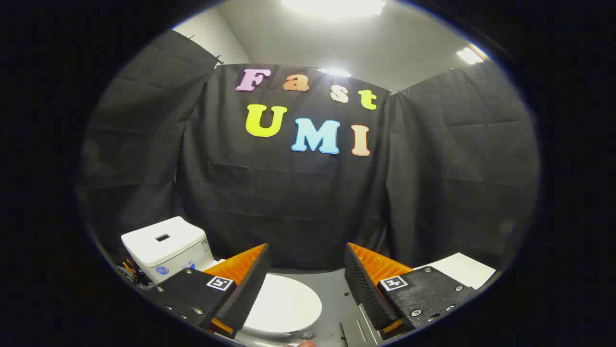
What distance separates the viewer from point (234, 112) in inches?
41.10

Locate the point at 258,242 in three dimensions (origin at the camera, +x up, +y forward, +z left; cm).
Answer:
(-54.7, 107.1, 41.7)

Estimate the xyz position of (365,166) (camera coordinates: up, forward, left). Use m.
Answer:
(0.127, 1.223, -0.427)

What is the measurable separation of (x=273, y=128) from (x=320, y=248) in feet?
3.737

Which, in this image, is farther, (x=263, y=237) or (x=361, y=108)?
(x=361, y=108)

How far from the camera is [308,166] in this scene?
3.806 ft

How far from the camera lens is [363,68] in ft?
5.568

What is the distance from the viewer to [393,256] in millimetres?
878

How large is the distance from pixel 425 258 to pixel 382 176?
2.614 ft

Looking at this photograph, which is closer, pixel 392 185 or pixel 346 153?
pixel 392 185

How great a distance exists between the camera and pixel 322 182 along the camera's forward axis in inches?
46.07

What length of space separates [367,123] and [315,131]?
49.8 centimetres

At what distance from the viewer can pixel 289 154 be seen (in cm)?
114.4

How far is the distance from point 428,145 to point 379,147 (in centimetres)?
44.3

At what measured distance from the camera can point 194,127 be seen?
92.2 centimetres

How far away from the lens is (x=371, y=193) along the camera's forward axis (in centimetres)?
120.7

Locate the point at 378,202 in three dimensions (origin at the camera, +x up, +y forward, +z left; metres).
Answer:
(-0.209, 1.171, -0.524)

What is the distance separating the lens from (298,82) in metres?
1.179

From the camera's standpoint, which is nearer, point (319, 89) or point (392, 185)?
point (392, 185)

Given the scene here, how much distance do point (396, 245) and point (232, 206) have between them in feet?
3.992

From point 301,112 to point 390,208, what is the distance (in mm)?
1083
